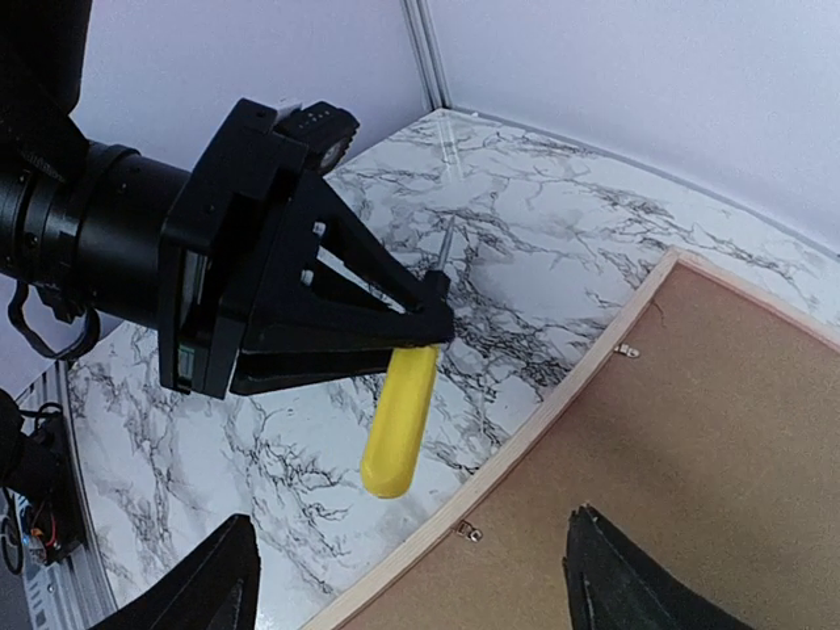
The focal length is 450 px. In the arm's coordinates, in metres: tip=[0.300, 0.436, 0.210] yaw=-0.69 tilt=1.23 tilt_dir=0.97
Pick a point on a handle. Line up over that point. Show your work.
Handle: pixel (389, 462)
Going straight down, the gripper lands at: (487, 612)
Gap right in the picture ~ -0.013 m
Gap up in the picture ~ 0.032 m
Picture right, in the arm's axes = (cos(yaw), sin(yaw)) = (cos(-0.69), sin(-0.69)) = (0.771, -0.637)
Picture up, in the arm's axes = (-sin(yaw), cos(yaw)) = (0.637, 0.771)
Move = gap right * picture right + gap up * picture up = -0.013 * (0.771, -0.637) + 0.032 * (0.637, 0.771) = (0.010, 0.033) m
Target = tip + move = (0.300, 0.436) + (0.010, 0.033) = (0.310, 0.469) m
Length of the move = sqrt(0.010**2 + 0.033**2) = 0.034 m
Lined up to begin with (within 0.02 m)? 0.034 >= 0.02, so no
